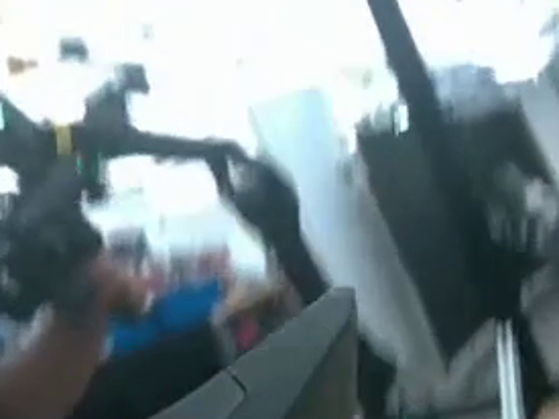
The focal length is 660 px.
Give me the depth of pixel (x=309, y=326).
A) 19.2 cm
B) 8.9 cm
Answer: B
Checking: how far is pixel (x=303, y=340) from my camera right now?
A) 8.4 cm
B) 5.1 cm
Answer: A
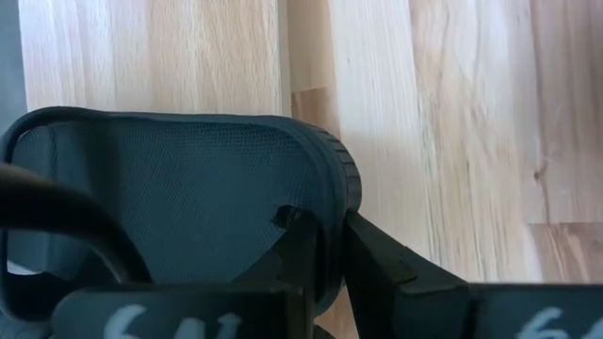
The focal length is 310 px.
Give me the depth of pixel (x=487, y=17).
A) 6.8 cm
B) 14.9 cm
Answer: B
Checking: how far is pixel (x=298, y=177) from my camera right now?
A) 12.9 cm
B) 27.8 cm
Answer: A
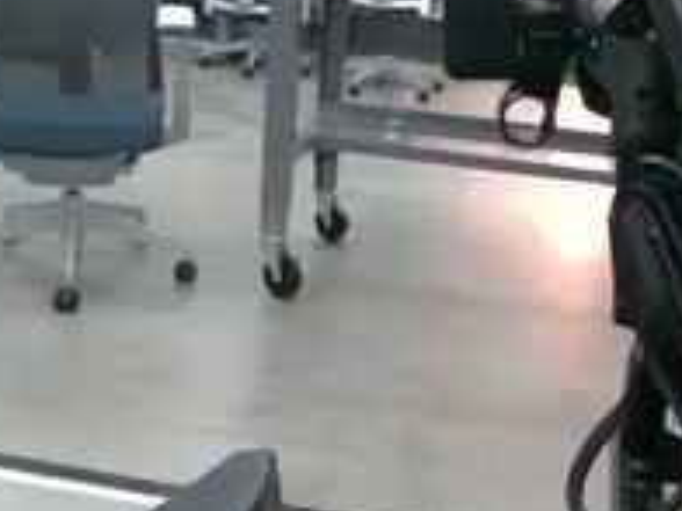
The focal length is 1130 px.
Give me the depth of pixel (x=158, y=106).
A) 442.5 cm
B) 235.7 cm
C) 830.9 cm
Answer: B
Checking: how far is pixel (x=401, y=345) from my camera right now?
A) 153.4 cm
B) 87.0 cm
C) 270.7 cm
D) 477.4 cm
Answer: C
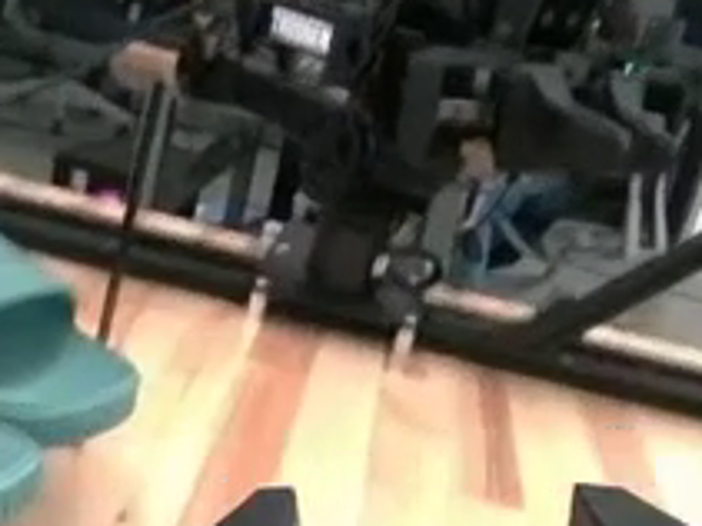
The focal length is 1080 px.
Give me the depth of pixel (x=533, y=38).
A) 212.9 cm
B) 142.5 cm
C) 95.3 cm
D) 63.8 cm
Answer: D
Checking: how far is pixel (x=291, y=304) from my camera right now?
A) 143.0 cm
B) 77.2 cm
Answer: B
